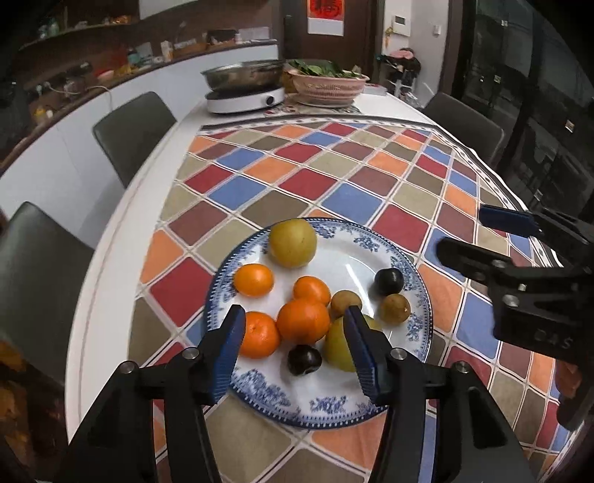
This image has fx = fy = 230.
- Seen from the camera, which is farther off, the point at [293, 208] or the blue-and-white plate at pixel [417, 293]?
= point at [293, 208]
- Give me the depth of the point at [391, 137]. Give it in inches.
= 18.0
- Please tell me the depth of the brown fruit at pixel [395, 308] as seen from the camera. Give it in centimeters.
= 18.5
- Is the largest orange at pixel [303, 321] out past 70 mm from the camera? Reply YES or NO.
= YES
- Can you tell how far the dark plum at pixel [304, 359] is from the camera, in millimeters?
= 162
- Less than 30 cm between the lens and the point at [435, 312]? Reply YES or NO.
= YES
